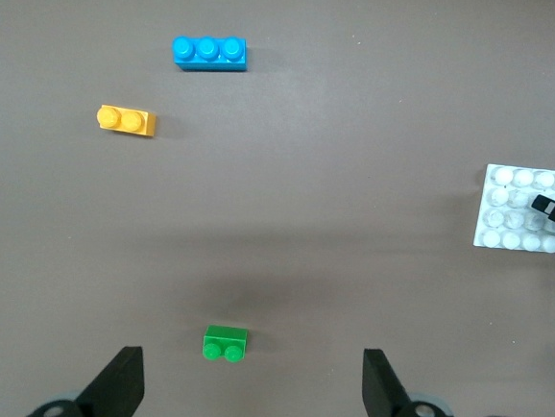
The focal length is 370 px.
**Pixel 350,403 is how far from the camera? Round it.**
That's 61 centimetres.

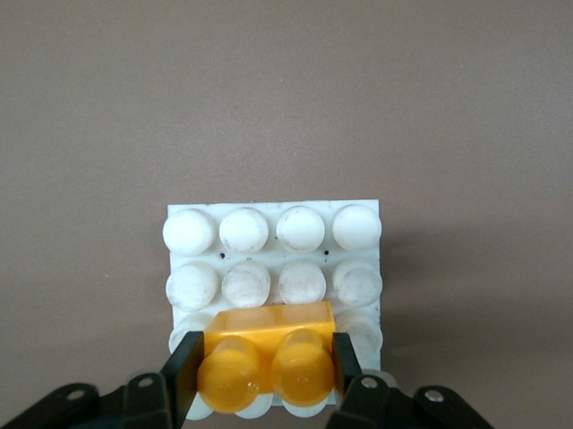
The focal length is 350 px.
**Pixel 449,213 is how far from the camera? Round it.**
That's 21 centimetres.

